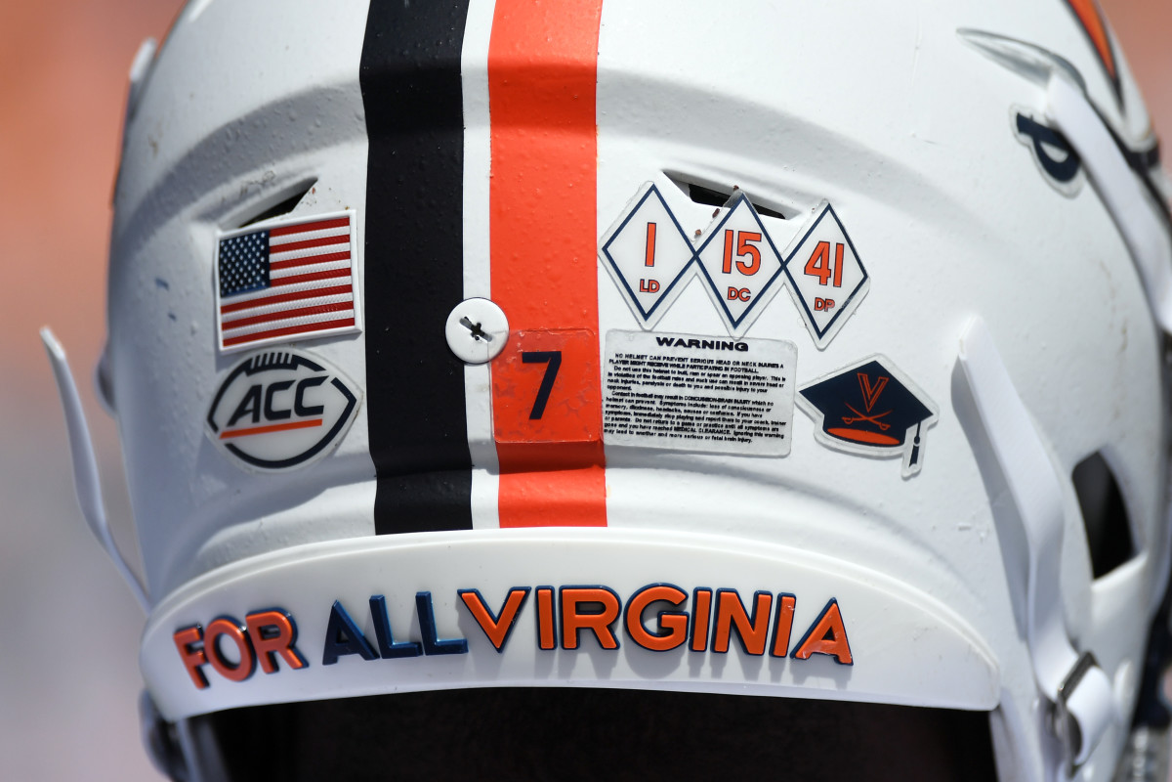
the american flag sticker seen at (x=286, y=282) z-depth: 34.6 cm
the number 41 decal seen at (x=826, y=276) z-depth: 34.0 cm
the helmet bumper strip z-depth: 32.9 cm
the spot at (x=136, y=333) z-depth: 37.4 cm
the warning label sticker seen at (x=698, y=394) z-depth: 33.5 cm
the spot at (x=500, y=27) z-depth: 34.4 cm
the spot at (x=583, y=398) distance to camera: 33.4 cm
